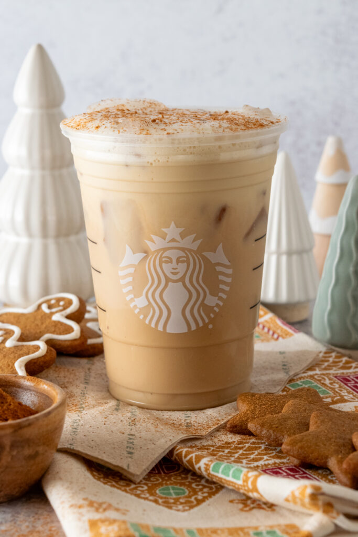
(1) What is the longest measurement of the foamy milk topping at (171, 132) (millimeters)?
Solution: 94
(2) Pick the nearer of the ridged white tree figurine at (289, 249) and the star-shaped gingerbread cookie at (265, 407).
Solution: star-shaped gingerbread cookie
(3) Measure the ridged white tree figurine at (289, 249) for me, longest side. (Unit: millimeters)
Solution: 98
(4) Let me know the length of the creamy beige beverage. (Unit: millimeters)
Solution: 130
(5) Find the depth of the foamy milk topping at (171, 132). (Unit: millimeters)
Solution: 424
